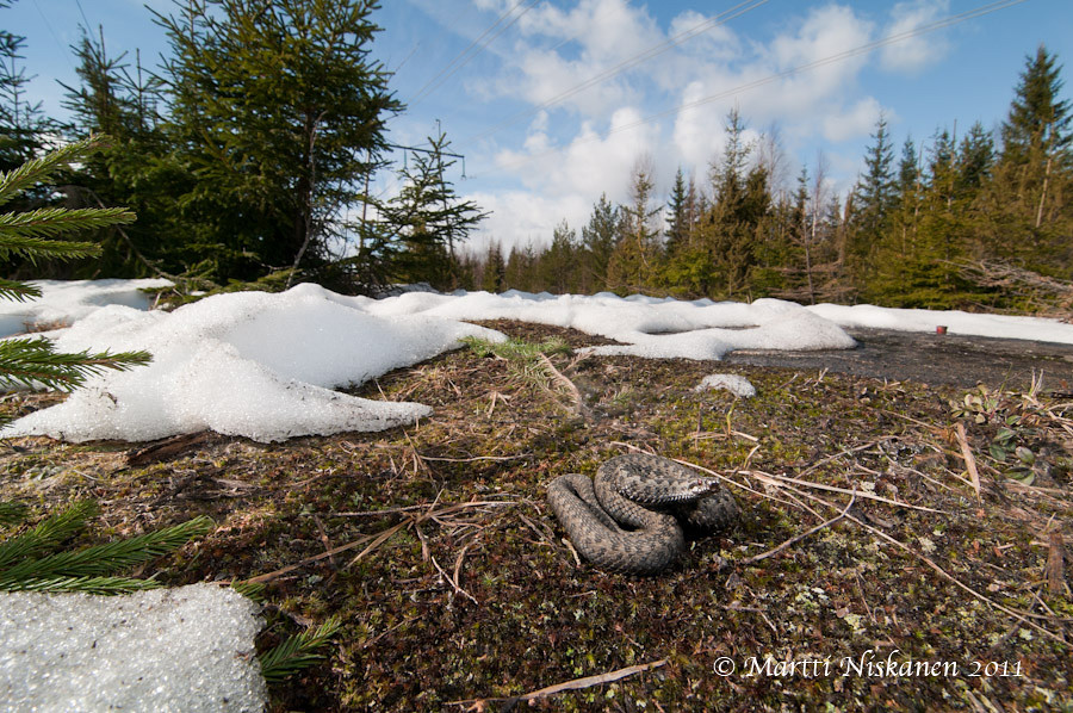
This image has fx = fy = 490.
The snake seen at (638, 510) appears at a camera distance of 51 cm.
